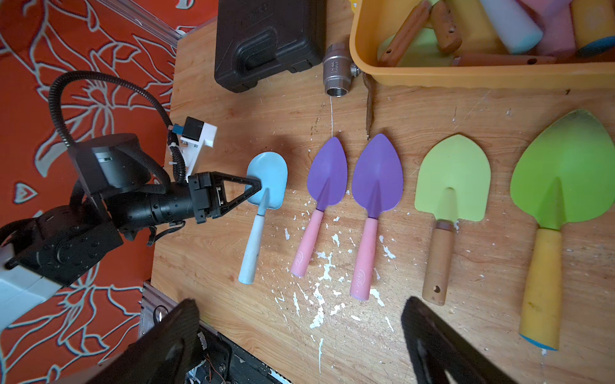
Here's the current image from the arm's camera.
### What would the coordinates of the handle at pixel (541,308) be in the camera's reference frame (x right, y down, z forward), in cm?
[22.4, 10.5, 20.0]

